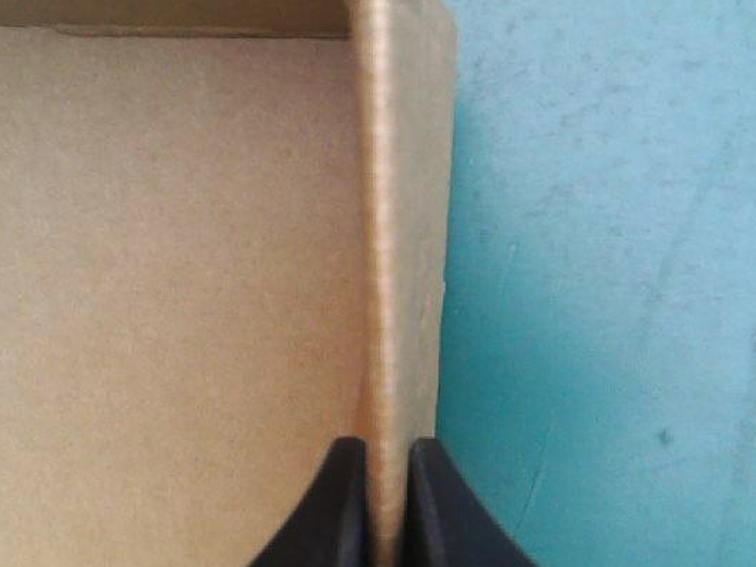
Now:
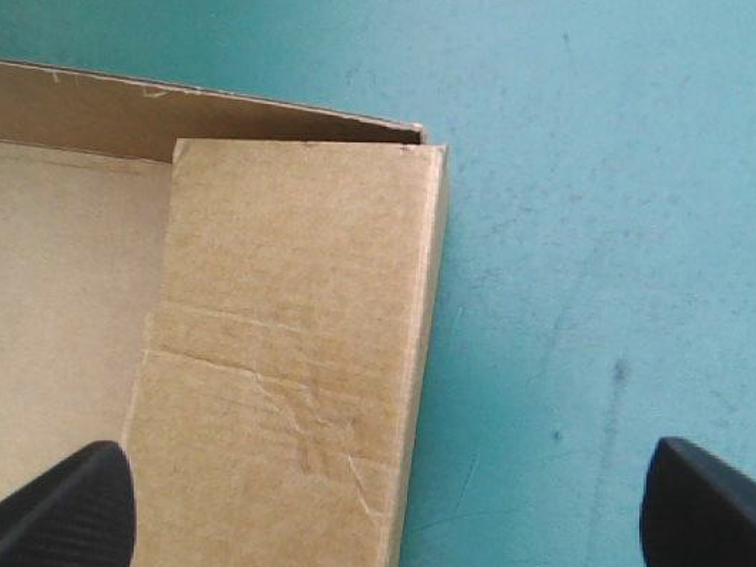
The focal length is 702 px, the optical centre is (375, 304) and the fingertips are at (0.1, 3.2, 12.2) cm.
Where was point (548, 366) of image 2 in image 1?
[651, 331]
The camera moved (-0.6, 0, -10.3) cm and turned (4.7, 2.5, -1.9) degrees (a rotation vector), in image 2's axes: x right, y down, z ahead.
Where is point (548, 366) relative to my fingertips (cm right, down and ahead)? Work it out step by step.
In image 1: (651, 331)
Lens distortion: small
Corrected for the turn = (651, 331) rotated by (-4.7, -2.5, 1.9) degrees = (616, 397)
Disparity in x = 616 - 548 = 68 px
Pixels from centre = 616 - 375 = 241 px
Depth = (focal length * move right - pixels from centre * move ahead) / disparity = (702 * (-0.6) - 241 * (-10.3)) / 68 = (-421.2 - (-2482.3)) / 68 = 2061.1 / 68 = 30.3 cm
Right of the camera = (x - centre x) * depth / focal length = (548 - 375) * 30.3 / 702 = 7.5 cm
Down from the camera = (y - centre y) * depth / focal length = (366 - 304) * 30.3 / 702 = 2.7 cm
Offset = (right, down, depth) - fingertips = (7.5, 2.7, 30.3) - (0.1, 3.2, 12.2) = (7.4, -0.5, 18.1) cm
Between the fingers? no
